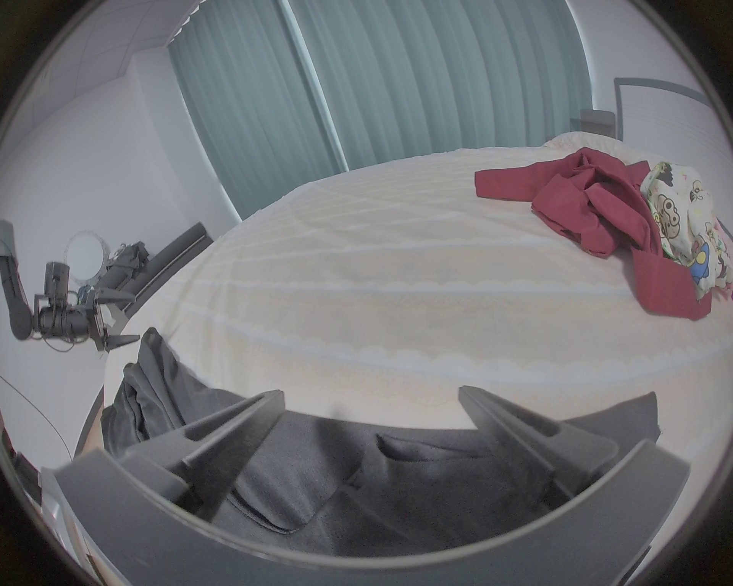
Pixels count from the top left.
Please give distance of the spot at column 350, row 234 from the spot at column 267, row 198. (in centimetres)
About 198.3 centimetres
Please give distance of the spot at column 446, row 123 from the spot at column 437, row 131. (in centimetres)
About 7.6 centimetres
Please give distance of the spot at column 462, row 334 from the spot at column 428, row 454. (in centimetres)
About 8.2 centimetres
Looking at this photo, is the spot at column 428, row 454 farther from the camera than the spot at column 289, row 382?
No
